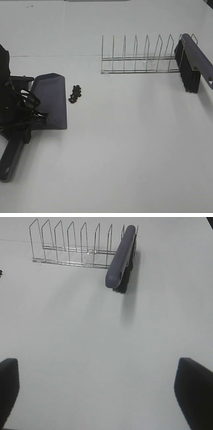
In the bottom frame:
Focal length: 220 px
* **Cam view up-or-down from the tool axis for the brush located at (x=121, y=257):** up
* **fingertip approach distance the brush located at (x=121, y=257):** 36.9 cm
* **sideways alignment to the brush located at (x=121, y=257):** right by 5.8 cm
